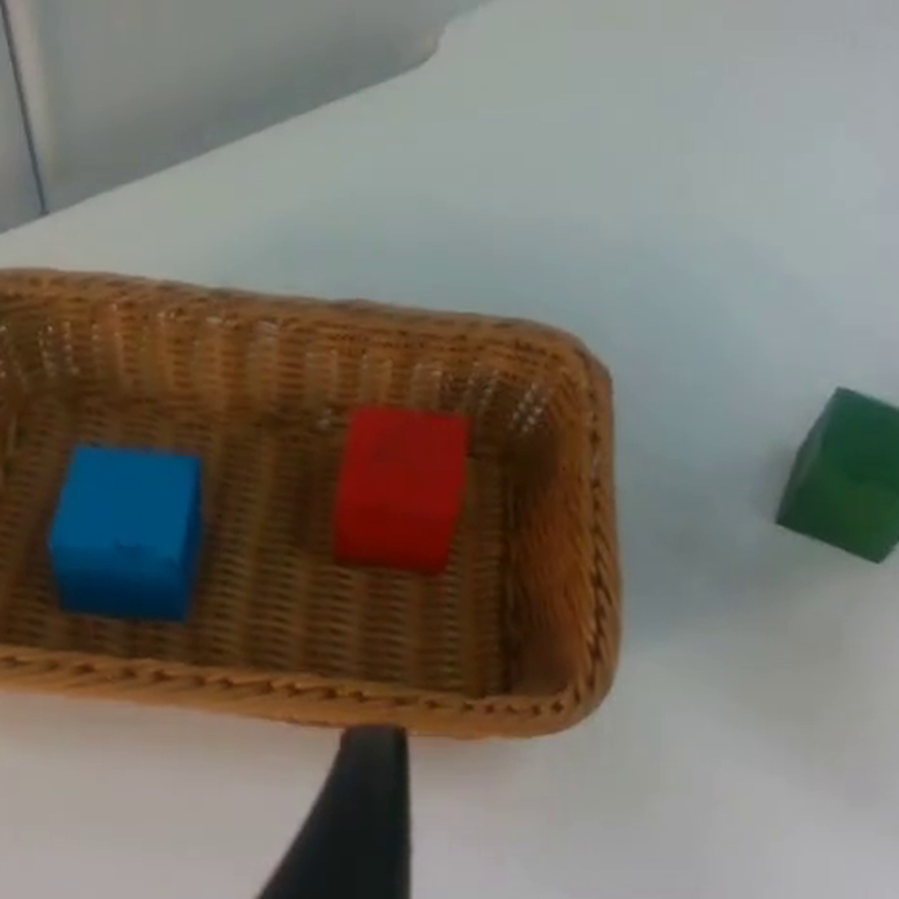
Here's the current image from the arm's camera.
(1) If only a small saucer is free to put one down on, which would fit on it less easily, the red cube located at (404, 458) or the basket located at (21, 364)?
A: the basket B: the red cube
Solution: A
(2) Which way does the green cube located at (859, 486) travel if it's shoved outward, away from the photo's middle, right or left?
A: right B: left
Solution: A
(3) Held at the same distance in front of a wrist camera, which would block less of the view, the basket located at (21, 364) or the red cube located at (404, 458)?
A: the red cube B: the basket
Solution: A
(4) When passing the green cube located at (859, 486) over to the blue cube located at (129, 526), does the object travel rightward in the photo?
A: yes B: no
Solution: B
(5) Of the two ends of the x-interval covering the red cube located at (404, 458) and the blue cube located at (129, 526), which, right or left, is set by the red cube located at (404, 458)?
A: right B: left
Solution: A
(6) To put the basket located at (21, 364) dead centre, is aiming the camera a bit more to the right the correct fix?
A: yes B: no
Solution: B
